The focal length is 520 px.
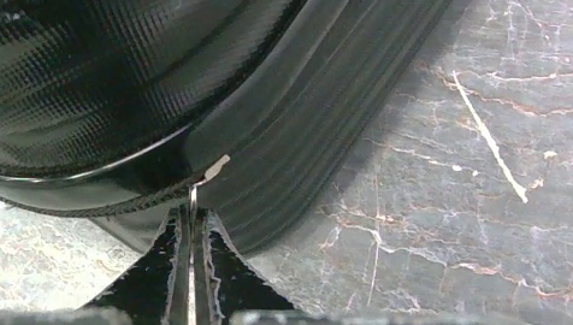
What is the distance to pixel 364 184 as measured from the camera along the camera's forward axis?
0.780ft

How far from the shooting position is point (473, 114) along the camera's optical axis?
0.244m

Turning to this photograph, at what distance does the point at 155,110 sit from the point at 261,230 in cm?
12.1

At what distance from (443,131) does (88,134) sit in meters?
0.181

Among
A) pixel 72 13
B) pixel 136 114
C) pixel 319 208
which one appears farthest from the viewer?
pixel 319 208

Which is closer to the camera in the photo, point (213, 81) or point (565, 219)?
point (213, 81)

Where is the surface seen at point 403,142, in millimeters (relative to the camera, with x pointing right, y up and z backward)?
(51, 9, -245)

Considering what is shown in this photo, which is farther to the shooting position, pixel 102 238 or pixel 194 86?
pixel 102 238

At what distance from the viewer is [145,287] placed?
0.085 m

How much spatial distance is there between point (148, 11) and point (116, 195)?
0.144ft

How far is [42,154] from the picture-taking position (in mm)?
100

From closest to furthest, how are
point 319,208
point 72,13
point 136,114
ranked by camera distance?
point 72,13 → point 136,114 → point 319,208

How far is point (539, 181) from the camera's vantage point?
0.225 m

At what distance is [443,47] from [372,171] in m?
0.075

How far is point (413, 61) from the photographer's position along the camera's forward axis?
264mm

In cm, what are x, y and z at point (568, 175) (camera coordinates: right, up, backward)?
(10.8, -0.5, -22.4)

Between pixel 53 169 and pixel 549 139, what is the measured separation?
0.202m

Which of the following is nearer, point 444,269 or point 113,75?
point 113,75

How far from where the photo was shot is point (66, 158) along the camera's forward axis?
3.96 inches

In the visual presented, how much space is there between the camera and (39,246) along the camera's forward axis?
0.256 meters

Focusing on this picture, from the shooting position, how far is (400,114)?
0.252m

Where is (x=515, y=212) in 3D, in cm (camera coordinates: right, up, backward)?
(8.8, -1.9, -22.0)
